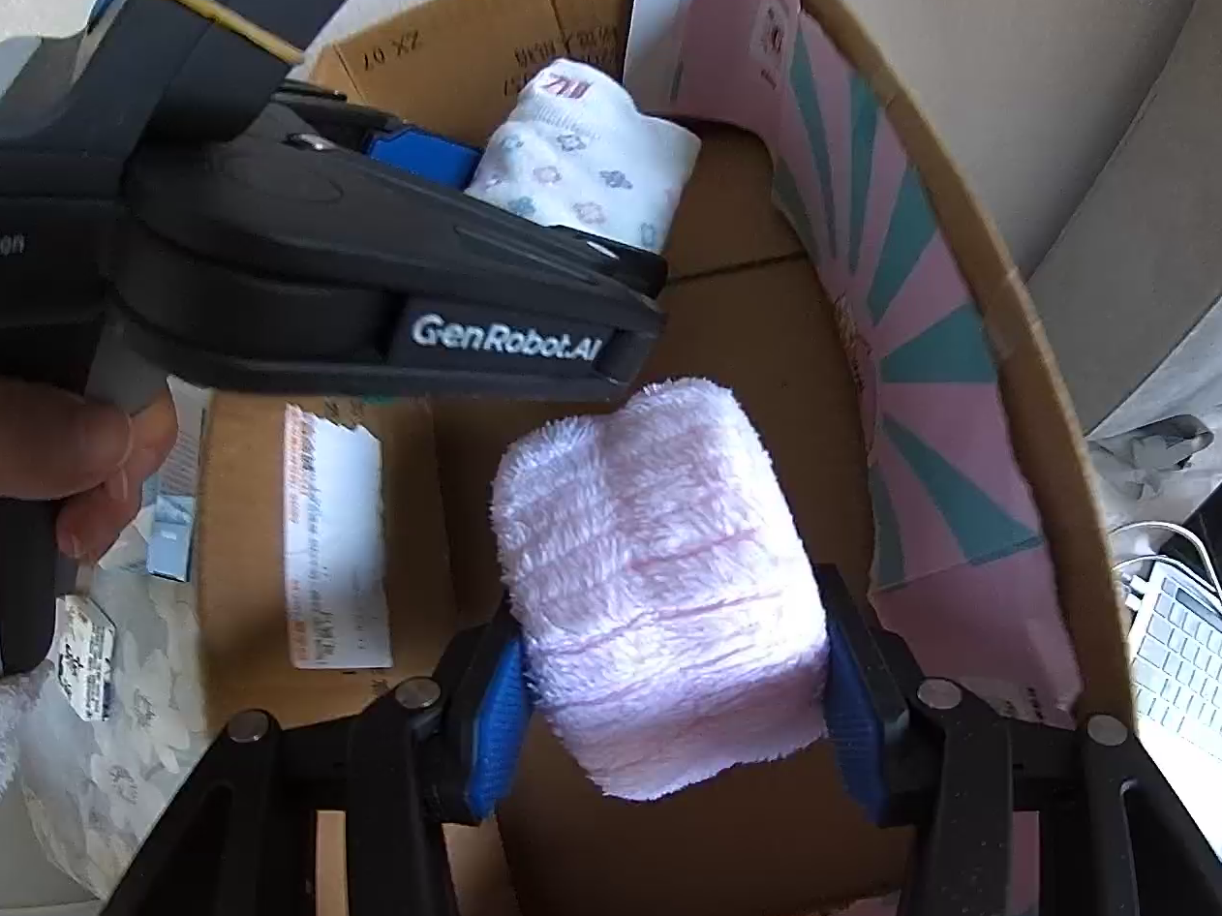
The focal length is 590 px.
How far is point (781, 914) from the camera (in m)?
0.115
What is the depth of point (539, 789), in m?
0.136
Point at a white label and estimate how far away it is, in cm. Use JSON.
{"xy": [334, 544], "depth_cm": 11.5}
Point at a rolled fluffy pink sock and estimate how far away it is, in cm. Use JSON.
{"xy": [663, 583], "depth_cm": 9.1}
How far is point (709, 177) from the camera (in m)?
0.198
